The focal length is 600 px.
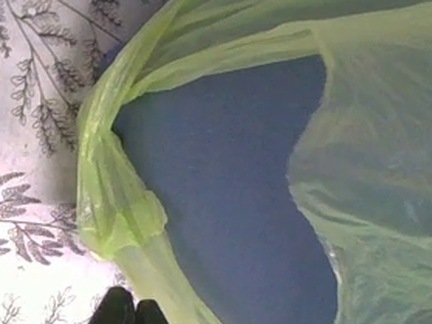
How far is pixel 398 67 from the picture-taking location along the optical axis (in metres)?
0.14

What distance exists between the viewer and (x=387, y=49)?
140 mm

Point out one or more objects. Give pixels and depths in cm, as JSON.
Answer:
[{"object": "bin", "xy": [234, 203], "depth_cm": 18.2}]

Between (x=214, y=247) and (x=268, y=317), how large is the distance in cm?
2.8

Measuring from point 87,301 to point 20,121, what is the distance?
0.09m

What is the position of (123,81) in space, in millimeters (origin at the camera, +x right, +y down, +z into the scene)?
(-33, -28, 214)

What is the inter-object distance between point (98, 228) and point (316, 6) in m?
0.10

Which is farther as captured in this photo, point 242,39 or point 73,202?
point 73,202

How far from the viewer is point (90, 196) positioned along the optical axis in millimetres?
214

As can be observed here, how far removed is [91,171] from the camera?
216mm

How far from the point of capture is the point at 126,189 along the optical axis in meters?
0.21

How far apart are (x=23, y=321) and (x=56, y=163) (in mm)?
64

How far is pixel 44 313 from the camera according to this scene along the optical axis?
234 mm

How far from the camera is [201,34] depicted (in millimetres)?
200

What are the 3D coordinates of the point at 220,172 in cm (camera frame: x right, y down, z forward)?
(0.1, 0.4, 18.6)

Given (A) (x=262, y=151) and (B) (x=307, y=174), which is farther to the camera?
(A) (x=262, y=151)

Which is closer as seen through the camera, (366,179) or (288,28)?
(366,179)

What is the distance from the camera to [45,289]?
0.23 m
